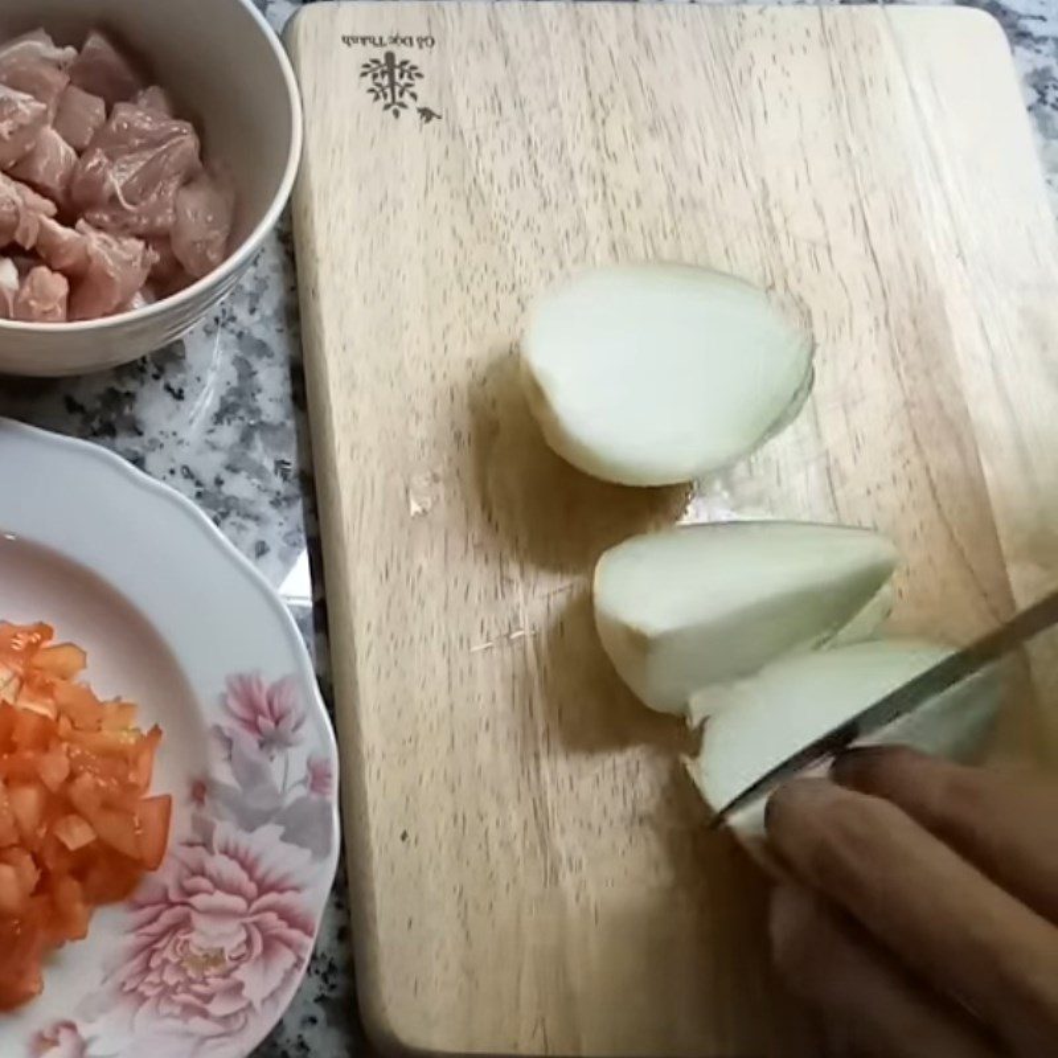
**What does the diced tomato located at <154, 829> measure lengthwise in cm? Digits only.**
1.8

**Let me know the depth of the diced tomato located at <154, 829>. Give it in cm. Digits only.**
64.0

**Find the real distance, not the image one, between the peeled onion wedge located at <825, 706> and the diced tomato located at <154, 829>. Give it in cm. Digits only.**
17.6

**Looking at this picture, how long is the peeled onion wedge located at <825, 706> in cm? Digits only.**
8.4

